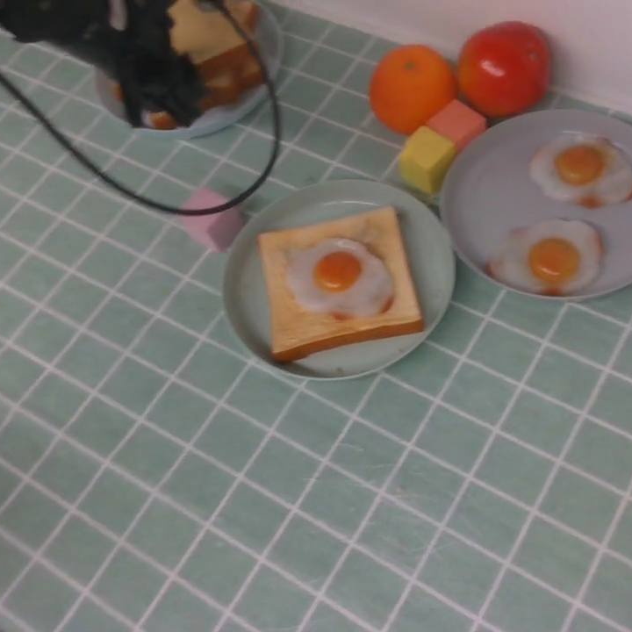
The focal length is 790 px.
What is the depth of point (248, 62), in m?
0.746
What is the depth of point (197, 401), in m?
0.616
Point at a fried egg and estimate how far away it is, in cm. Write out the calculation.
Location: (546, 260)
Edges: (491, 257), (601, 257)
Size in the image = 601 - 491 = 110 px
Actual size ≈ 8.4 cm
Distance from the camera = focal length × actual size / size in the image = 790 × 8.4 / 110 = 60.3 cm
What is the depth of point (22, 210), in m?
0.742
